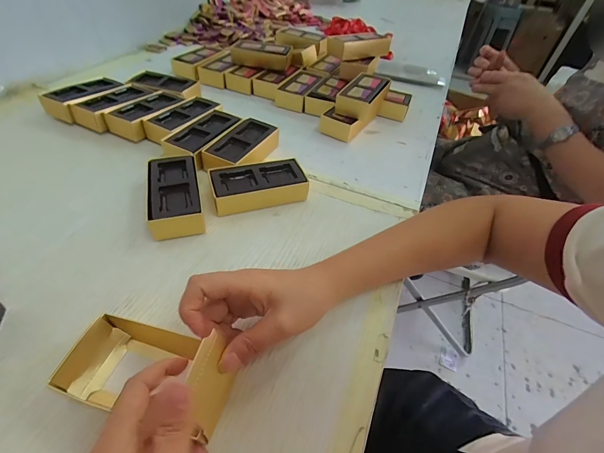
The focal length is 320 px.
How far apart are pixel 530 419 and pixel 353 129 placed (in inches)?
39.24

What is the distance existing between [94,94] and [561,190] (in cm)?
84.7

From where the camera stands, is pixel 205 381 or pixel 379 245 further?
pixel 379 245

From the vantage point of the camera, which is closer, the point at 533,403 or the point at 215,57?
the point at 215,57

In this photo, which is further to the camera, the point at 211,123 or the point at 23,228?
the point at 211,123

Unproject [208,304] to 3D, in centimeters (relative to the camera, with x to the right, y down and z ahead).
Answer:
(-6.8, 5.7, 23.1)

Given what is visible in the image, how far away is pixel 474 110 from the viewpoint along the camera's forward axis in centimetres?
137.3

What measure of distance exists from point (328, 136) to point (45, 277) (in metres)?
0.412

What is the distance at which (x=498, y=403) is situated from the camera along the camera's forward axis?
925mm

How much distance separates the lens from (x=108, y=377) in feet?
0.815

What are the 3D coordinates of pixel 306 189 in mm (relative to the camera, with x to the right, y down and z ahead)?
(6, -45, 388)

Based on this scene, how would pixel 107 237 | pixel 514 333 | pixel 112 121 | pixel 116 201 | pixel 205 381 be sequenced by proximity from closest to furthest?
pixel 205 381, pixel 107 237, pixel 116 201, pixel 112 121, pixel 514 333

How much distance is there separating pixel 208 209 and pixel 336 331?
21.1cm

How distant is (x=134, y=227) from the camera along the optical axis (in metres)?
0.358

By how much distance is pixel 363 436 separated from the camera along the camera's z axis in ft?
0.766

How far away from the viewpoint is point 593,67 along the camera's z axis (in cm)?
63.4

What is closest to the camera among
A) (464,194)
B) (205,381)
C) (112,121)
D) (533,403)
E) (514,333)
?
(205,381)

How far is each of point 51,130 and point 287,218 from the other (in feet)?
1.338

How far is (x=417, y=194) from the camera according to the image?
430mm

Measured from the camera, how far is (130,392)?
184 mm

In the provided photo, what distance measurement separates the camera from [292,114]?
57.9 cm

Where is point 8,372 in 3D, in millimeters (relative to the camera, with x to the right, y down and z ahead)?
(-229, 114, 247)

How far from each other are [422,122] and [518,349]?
0.919 m
